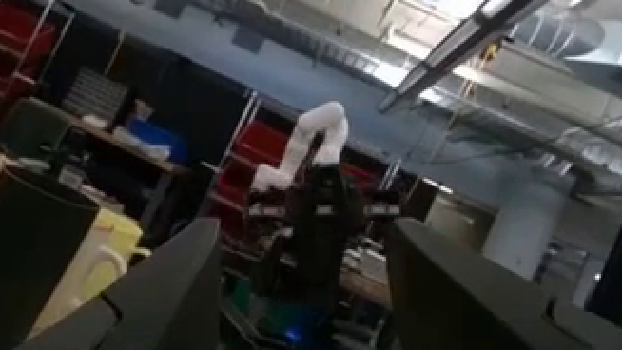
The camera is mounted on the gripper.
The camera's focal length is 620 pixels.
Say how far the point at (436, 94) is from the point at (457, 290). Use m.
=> 5.12 metres
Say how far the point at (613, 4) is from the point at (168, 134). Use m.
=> 2.99 metres
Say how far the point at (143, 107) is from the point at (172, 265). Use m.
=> 4.65 metres
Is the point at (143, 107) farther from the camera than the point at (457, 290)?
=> yes
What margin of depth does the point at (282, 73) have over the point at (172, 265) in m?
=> 4.70 metres
